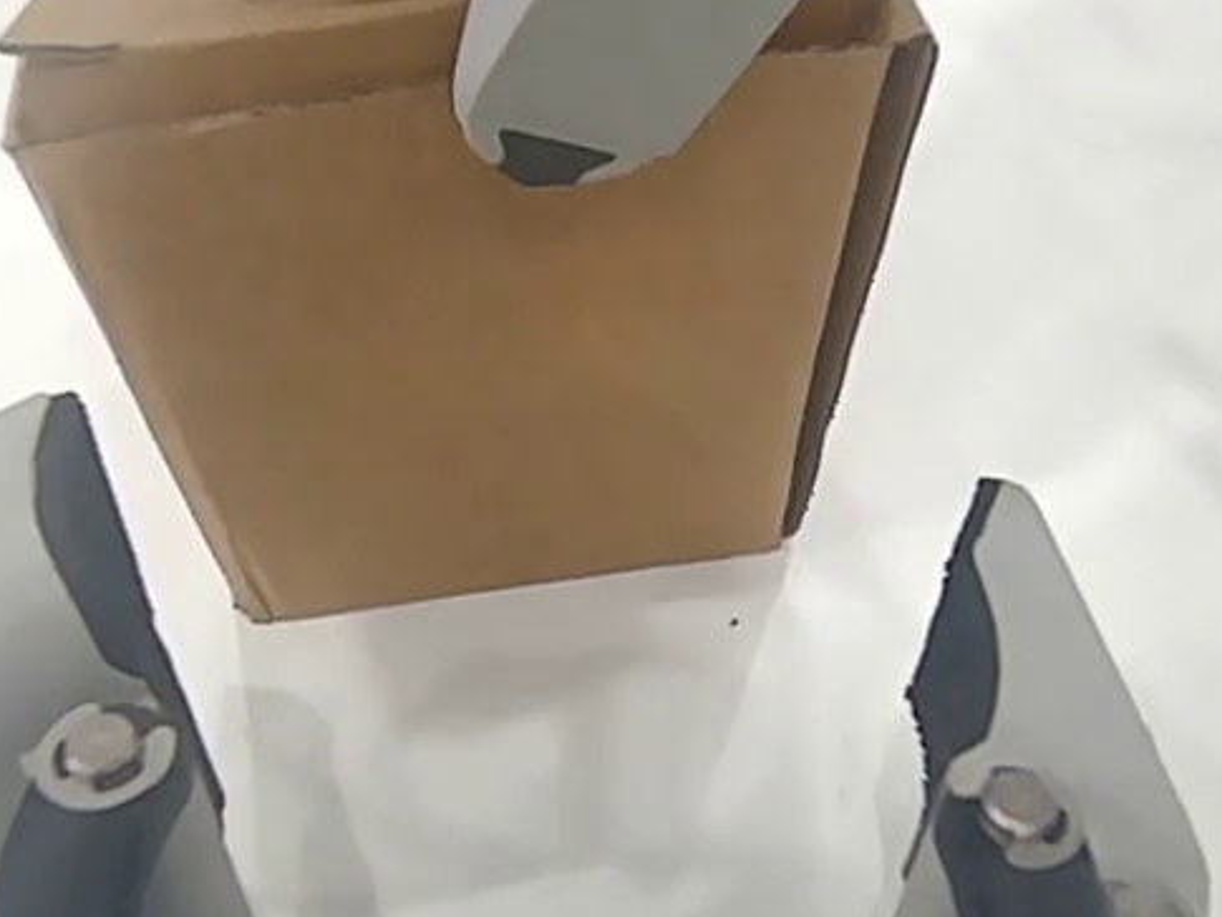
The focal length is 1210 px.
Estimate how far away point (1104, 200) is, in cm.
22.3
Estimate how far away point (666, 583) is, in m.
0.175
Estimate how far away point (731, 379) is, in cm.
15.0
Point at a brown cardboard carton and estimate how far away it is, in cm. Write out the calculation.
Pixel: (411, 374)
Edges: (14, 155), (848, 351)
Span in pixels = √((848 - 14)² + (351 - 155)²) = 857 px
Real span ≈ 9.6 cm
Distance from the camera = focal length × real span / span in pixels = 1210 × 9.6 / 857 = 13.6 cm
